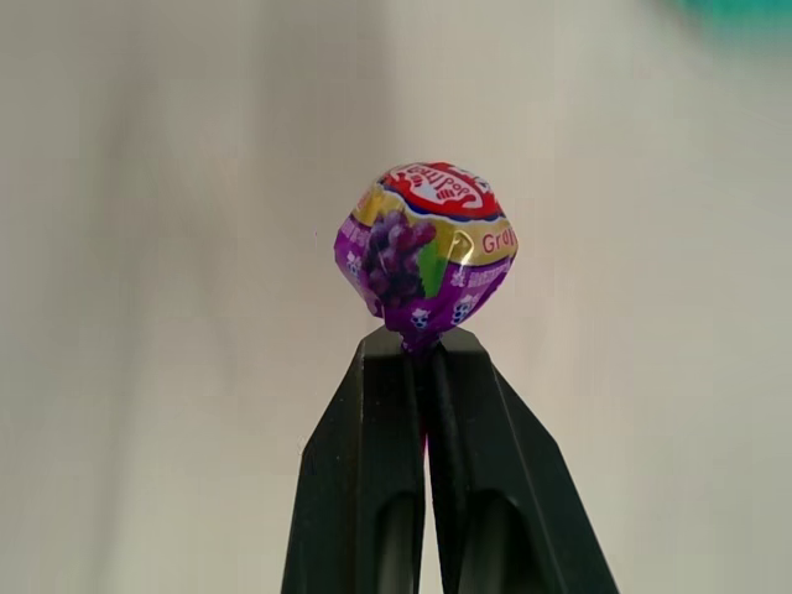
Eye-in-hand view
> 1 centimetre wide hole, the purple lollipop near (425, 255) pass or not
nope
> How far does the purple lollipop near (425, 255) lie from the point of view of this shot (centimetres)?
approx. 7.3 centimetres
